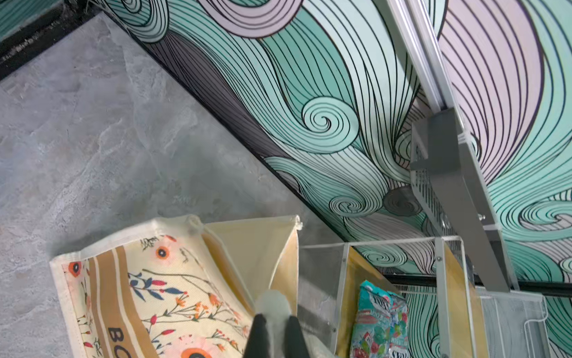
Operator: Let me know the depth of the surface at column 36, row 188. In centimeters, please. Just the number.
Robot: 28.7
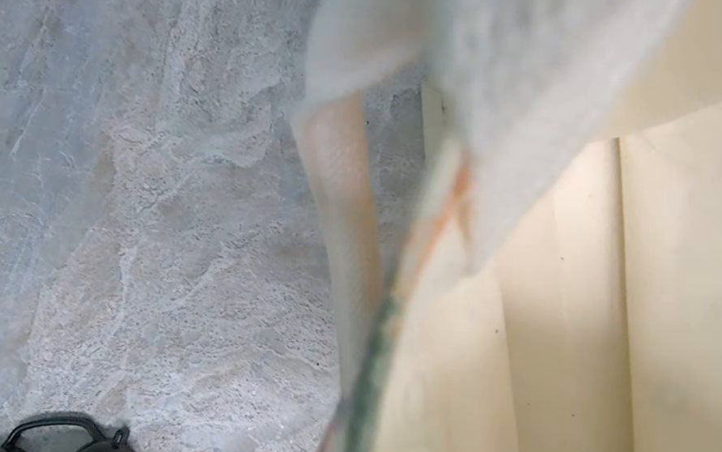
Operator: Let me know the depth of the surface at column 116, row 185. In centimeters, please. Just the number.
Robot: 31.9
